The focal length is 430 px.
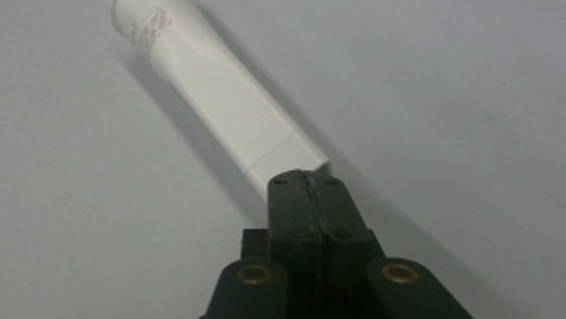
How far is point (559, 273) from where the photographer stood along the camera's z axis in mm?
106

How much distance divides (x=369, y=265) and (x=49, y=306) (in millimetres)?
108

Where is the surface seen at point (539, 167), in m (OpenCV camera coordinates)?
(0.069, 0.002, 0.117)

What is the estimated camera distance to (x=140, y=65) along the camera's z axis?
15.7 cm

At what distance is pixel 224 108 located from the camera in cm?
11.3

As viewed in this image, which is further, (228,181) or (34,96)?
(34,96)

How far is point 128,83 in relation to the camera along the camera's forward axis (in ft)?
0.508

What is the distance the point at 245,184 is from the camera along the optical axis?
0.430 ft

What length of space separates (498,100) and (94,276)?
13.3 centimetres

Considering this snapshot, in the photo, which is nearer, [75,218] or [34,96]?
[75,218]

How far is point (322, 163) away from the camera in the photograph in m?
0.103

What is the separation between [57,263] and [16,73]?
3.30 inches

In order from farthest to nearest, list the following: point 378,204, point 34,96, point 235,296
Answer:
point 34,96
point 378,204
point 235,296

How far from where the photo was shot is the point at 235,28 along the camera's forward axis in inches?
6.09

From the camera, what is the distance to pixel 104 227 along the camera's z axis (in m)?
0.135

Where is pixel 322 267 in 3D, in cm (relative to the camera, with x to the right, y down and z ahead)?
(0.7, 2.0, 7.7)

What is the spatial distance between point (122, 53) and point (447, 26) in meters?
0.115

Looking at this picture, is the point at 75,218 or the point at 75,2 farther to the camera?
the point at 75,2

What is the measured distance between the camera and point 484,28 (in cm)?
13.5

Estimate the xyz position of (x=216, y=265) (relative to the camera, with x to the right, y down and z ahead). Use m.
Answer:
(-0.020, 0.031, 0.123)

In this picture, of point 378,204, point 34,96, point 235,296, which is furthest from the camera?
point 34,96

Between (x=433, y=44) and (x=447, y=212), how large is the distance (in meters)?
0.054

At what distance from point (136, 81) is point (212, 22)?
0.035m
